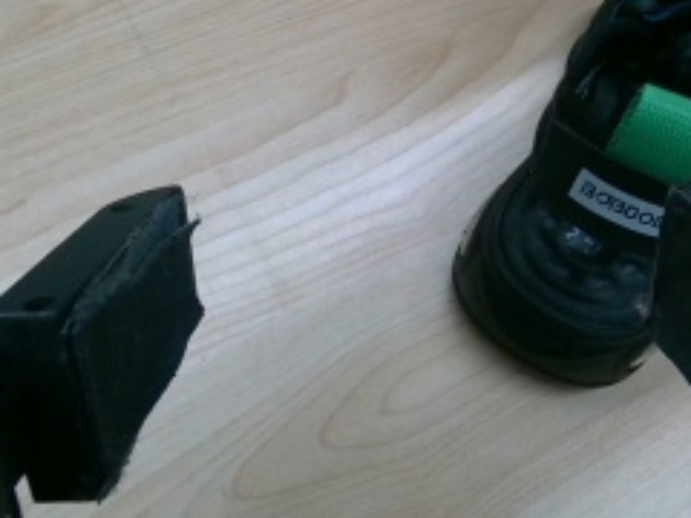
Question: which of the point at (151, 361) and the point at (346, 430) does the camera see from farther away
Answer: The point at (346, 430) is further.

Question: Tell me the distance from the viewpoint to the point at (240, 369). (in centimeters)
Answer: 20.6 centimeters, roughly.

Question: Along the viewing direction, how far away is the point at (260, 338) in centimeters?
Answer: It's 21.1 centimeters away.

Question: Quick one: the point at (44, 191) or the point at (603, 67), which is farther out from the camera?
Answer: Probably the point at (44, 191).

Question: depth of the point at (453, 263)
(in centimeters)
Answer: That's 22.2 centimeters.

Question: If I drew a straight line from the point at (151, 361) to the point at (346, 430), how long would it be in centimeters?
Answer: That's roughly 11.6 centimeters.

